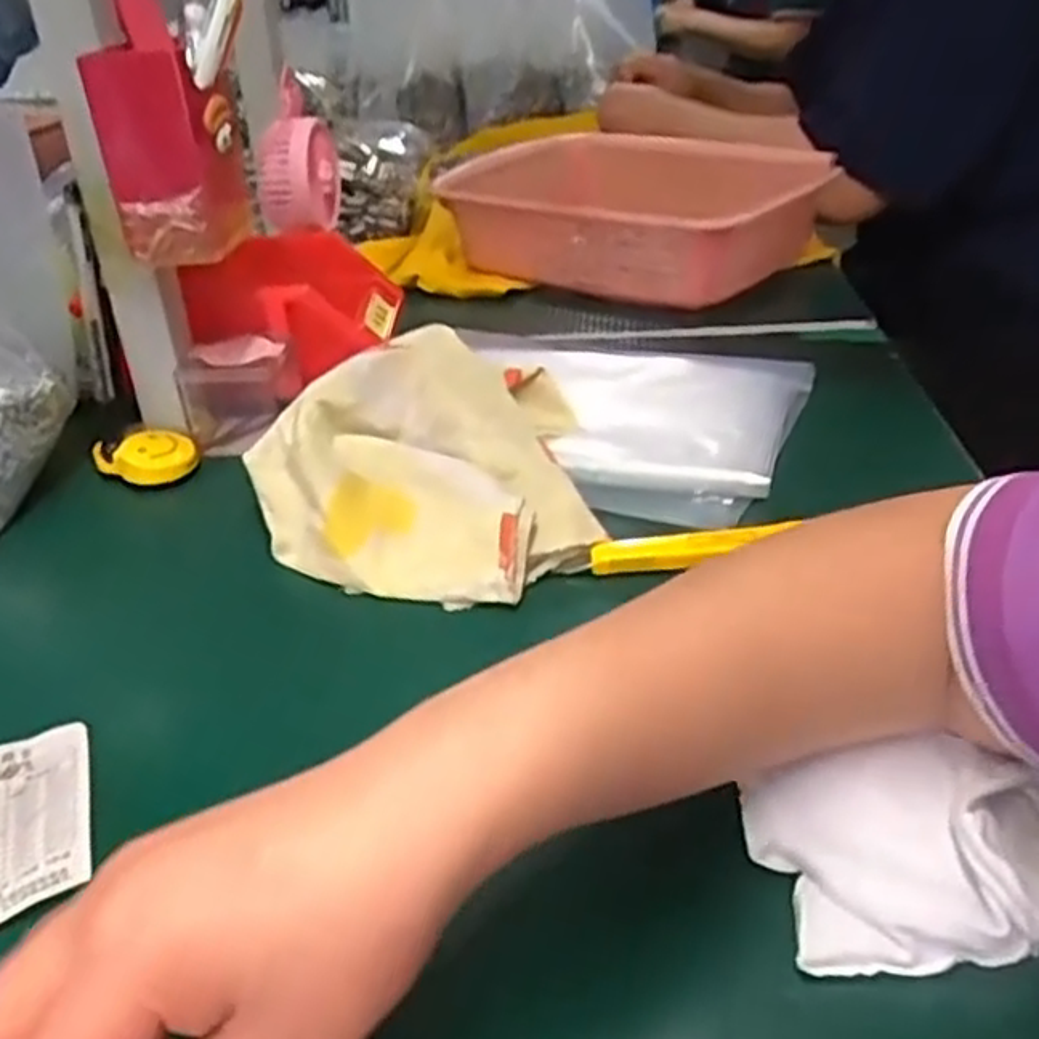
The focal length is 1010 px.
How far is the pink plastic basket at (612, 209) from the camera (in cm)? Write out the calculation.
Edge pixels: (435, 196), (812, 232)
Physical span ≈ 32.4 cm
Apparent span = sqrt((812 - 435)^2 + (232 - 196)^2) = 379 px
Distance from the camera = focal length * physical span / apparent span = 1010 * 32.4 / 379 = 86.3 cm
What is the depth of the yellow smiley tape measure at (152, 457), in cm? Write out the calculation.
Edge pixels: (92, 456), (200, 456)
Physical span ≈ 6.2 cm
Apparent span = 200 - 92 = 108 px
Distance from the camera = focal length * physical span / apparent span = 1010 * 6.2 / 108 = 58.0 cm
